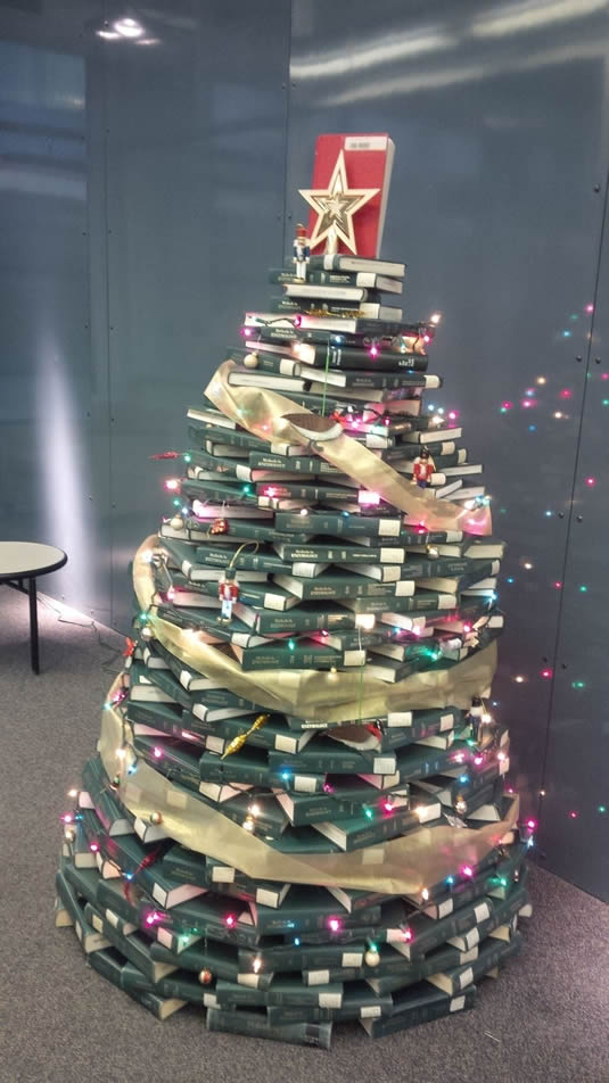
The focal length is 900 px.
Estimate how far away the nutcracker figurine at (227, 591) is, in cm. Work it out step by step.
Edges: (229, 568), (229, 620)
Physical span ≈ 10.6 cm
Span in the image = 620 − 568 = 52 px
Depth = focal length × physical span ÷ span in the image = 900 × 10.6 ÷ 52 = 183.5 cm
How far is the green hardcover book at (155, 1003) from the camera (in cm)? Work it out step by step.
Edges: (124, 991), (183, 1008)
Physical span ≈ 12.9 cm
Span in the image = √((183 − 124)² + (1008 − 991)²) = 61 px
Depth = focal length × physical span ÷ span in the image = 900 × 12.9 ÷ 61 = 190.3 cm
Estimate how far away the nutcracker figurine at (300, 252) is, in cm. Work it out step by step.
Edges: (301, 224), (300, 280)
Physical span ≈ 11.8 cm
Span in the image = √((301 − 300)² + (280 − 224)²) = 56 px
Depth = focal length × physical span ÷ span in the image = 900 × 11.8 ÷ 56 = 189.6 cm
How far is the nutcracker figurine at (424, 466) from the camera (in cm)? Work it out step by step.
Edges: (428, 450), (416, 485)
Physical span ≈ 7.8 cm
Span in the image = √((428 − 416)² + (485 − 450)²) = 37 px
Depth = focal length × physical span ÷ span in the image = 900 × 7.8 ÷ 37 = 189.7 cm
